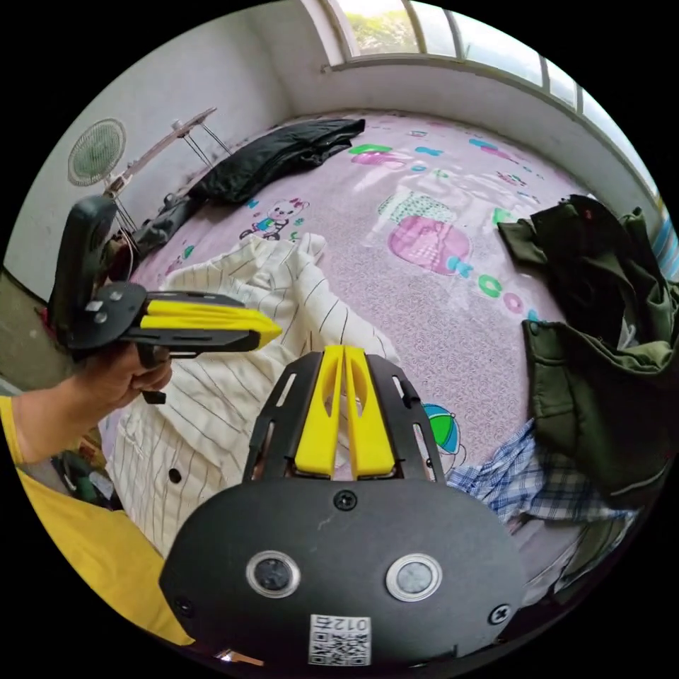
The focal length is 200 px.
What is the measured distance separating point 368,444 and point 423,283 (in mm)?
231

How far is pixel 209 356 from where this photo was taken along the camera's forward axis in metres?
0.248

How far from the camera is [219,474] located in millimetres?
191

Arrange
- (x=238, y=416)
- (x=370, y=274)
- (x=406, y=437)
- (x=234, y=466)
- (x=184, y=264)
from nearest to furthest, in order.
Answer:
(x=406, y=437) < (x=234, y=466) < (x=238, y=416) < (x=370, y=274) < (x=184, y=264)

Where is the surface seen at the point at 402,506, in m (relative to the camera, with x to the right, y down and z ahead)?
(0.017, 0.043, 0.042)

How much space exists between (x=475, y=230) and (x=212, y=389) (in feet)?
1.540

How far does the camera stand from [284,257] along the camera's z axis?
28.6 cm

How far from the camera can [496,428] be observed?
0.168 meters

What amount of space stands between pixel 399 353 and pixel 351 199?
314 mm

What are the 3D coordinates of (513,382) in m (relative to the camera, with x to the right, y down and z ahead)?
(0.206, 0.044, 0.179)

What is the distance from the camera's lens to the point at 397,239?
0.270 meters

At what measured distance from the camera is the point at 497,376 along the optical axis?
0.186 metres

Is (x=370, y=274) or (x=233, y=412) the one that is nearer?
(x=233, y=412)

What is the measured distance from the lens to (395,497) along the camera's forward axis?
0.144 feet

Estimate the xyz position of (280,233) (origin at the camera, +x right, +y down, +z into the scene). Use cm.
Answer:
(-10.9, -21.0, 32.8)

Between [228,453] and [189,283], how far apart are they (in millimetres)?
294

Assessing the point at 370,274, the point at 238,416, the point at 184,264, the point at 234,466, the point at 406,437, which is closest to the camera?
the point at 406,437

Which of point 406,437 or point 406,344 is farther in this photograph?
point 406,344

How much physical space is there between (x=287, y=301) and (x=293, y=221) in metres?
0.199

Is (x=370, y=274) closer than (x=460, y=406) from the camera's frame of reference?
No

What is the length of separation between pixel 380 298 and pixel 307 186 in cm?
36.7

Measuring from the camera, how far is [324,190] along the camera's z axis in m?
0.355

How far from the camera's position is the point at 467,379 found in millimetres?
193
